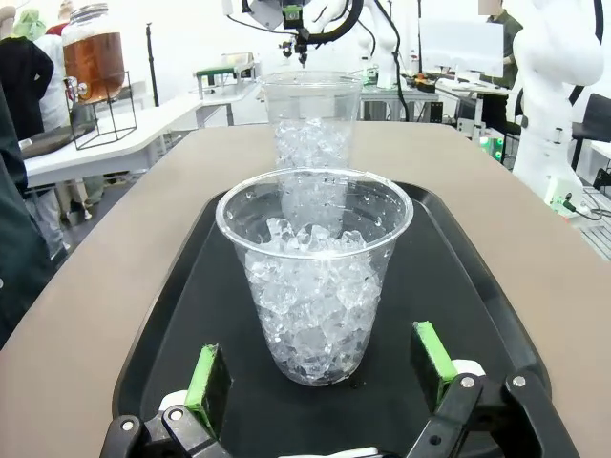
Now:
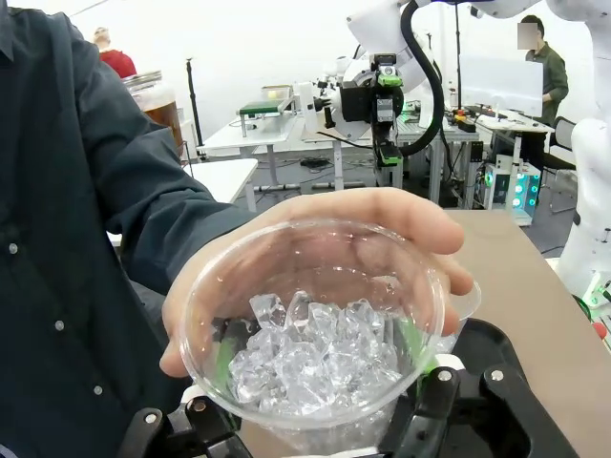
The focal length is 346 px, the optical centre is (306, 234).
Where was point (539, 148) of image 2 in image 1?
[502, 112]
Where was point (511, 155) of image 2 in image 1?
[472, 118]
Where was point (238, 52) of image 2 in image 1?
[200, 23]
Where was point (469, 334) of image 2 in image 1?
hidden
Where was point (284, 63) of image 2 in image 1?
[246, 33]
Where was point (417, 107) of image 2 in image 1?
[377, 72]
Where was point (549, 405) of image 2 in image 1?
[499, 261]
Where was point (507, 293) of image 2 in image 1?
[442, 171]
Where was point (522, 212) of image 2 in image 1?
hidden
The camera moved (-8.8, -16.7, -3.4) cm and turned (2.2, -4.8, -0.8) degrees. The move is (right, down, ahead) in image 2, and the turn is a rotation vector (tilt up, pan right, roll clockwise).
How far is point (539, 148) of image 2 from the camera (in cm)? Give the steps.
Match in image 1: (502, 112)
Lens distortion: too large to triangulate
Depth by eye ~ 222.4 cm
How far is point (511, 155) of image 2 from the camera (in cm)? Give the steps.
Match in image 1: (472, 118)
Lens distortion: too large to triangulate
Depth by eye ~ 227.9 cm
